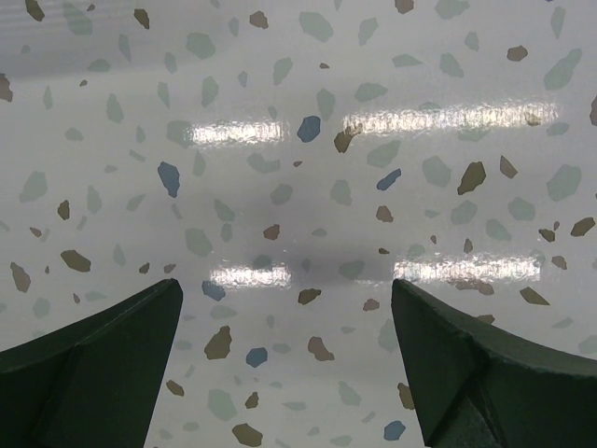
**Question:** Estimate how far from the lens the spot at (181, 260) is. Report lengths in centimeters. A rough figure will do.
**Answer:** about 23 cm

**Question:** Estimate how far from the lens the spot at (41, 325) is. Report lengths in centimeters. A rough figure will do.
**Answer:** about 24 cm

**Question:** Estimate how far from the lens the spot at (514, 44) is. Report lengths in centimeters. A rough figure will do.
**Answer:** about 19 cm

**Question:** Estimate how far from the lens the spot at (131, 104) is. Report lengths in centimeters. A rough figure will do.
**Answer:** about 21 cm

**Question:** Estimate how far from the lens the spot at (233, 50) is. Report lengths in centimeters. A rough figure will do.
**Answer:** about 20 cm

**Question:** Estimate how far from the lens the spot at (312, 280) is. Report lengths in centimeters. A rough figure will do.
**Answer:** about 22 cm

